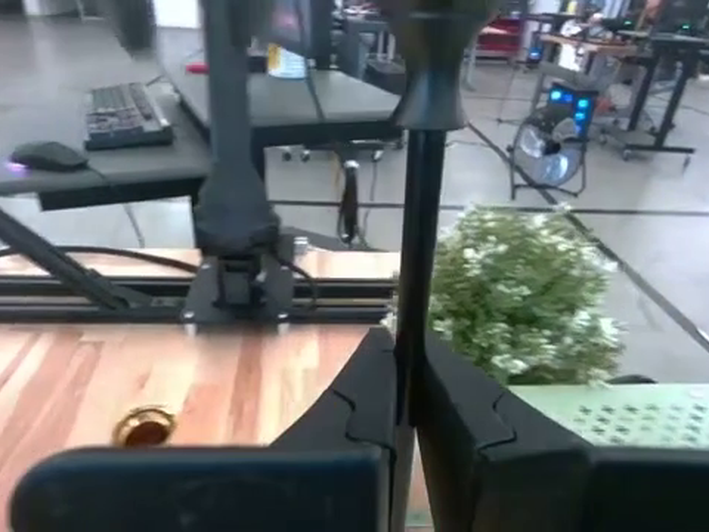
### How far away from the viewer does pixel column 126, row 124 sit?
0.90 meters

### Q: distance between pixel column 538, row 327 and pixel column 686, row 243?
3.03 meters

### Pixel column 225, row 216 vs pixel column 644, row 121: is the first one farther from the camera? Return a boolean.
false

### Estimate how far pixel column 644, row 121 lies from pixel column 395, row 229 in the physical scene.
3.14 meters

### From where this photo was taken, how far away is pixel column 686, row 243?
2.77 meters

